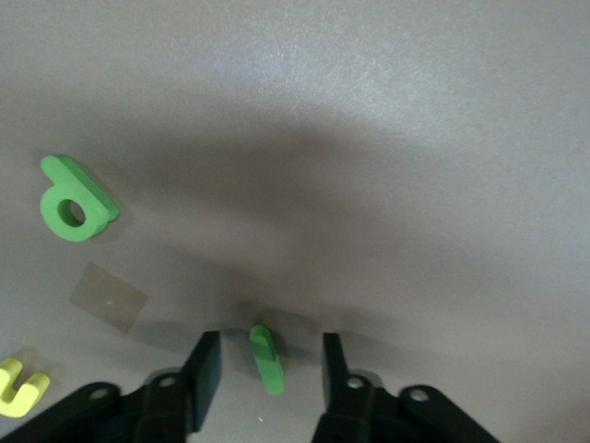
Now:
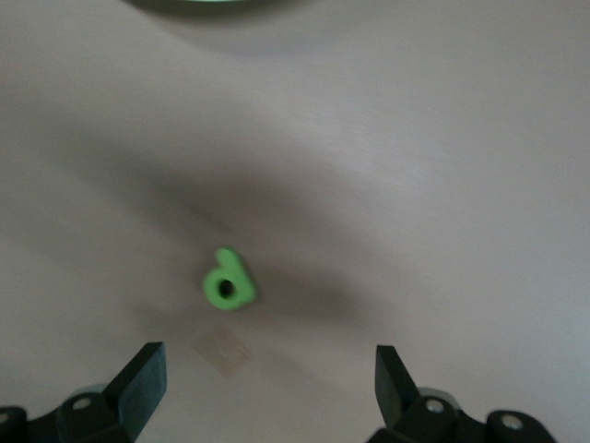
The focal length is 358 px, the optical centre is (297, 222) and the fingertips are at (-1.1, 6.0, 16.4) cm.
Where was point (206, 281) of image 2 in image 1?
[44, 206]
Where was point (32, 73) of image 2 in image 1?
out of view
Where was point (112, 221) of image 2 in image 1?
out of view
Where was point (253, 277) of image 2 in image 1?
[106, 188]
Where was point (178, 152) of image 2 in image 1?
out of view
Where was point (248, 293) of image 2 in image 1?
[102, 211]
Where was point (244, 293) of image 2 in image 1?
[97, 213]
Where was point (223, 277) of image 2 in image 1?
[62, 196]
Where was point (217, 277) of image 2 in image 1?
[55, 198]
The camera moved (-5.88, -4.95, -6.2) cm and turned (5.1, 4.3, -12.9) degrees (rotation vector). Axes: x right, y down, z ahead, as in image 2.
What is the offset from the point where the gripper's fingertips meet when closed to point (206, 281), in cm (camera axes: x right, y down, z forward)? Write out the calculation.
Match in image 1: (44, 206)
Lens distortion: small
Corrected for the turn = (44, 206) rotated by (-5.1, -4.3, 12.9) degrees = (11, 176)
Disparity in x = 11 - 206 = -195 px
Pixels from centre = 11 - 297 = -286 px
Depth = (focal length * move right - pixels from centre * move ahead) / disparity = (358 * (-5.88) - (-286) * (-6.2)) / (-195) = (-2105.04 - 1773.2) / (-195) = -3878.24 / (-195) = 19.9 cm
Right of the camera = (x - centre x) * depth / focal length = (206 - 297) * 19.9 / 358 = -5.1 cm
Down from the camera = (y - centre y) * depth / focal length = (281 - 222) * 19.9 / 358 = 3.3 cm
From the fingertips = (right, down, depth) - fingertips = (-5.1, 3.3, 19.9) - (-1.1, 6.0, 16.4) = (-4.0, -2.7, 3.5) cm
Between the fingers? no
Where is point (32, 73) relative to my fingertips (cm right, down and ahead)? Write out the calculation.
Match in image 1: out of view, so can't triangulate
Estimated depth: about 18.3 cm
Right of the camera: about -13.7 cm
Down from the camera: about -7.7 cm
From the fingertips = (right, down, depth) - fingertips = (-13.7, -7.7, 18.3) - (-1.1, 6.0, 16.4) = (-12.6, -13.7, 1.9) cm
Between the fingers? no
